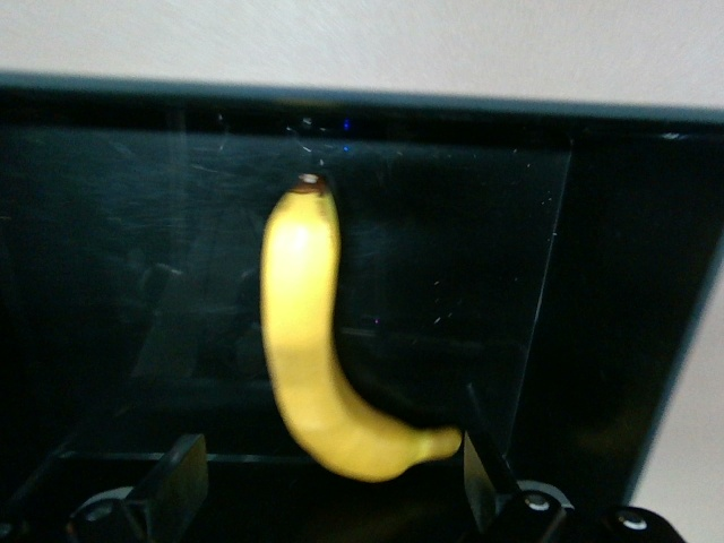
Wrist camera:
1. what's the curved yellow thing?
It's a banana.
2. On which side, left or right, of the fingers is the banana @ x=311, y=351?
left
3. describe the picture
A yellow banana lies in a shiny black bin or tray on a pale surface, with two dark gripper fingers showing at the bottom edge.
